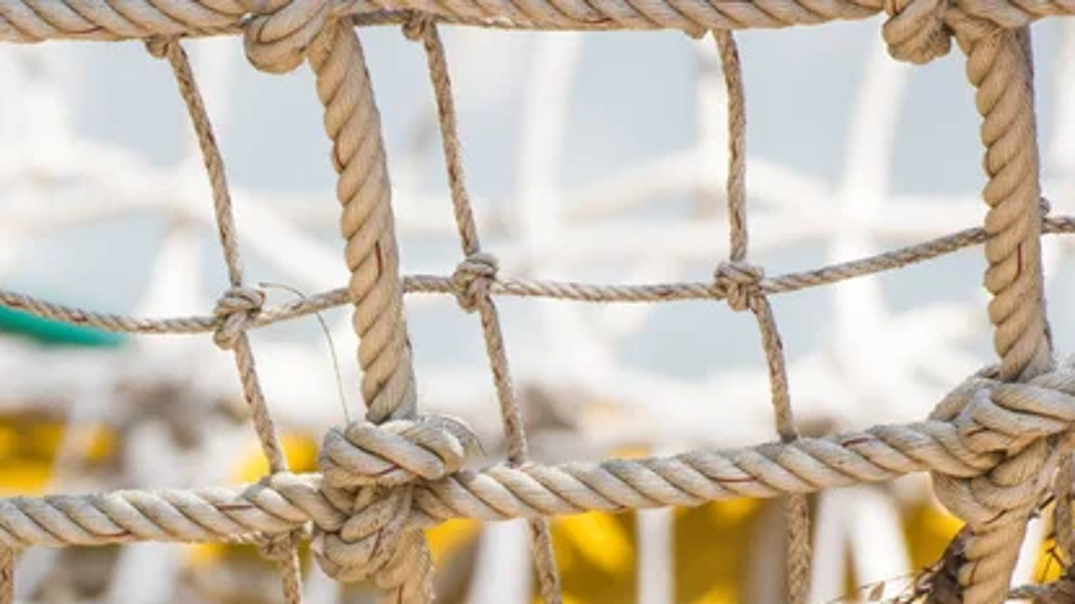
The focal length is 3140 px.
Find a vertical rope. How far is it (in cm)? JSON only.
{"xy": [387, 408], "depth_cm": 130.4}
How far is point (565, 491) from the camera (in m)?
1.291
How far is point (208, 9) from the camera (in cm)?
126.4
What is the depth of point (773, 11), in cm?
123.5
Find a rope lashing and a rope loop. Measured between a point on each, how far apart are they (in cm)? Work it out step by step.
Rope lashing: at (382, 486), depth ≈ 129.7 cm
Rope loop: at (1016, 434), depth ≈ 124.2 cm
Difference in the image plane ≈ 25.3 cm
Depth difference = 129.7 − 124.2 = 5.5 cm
Total distance = √(difference in the image plane² + depth difference²) = √(25.3² + 5.5²) = 25.9 cm
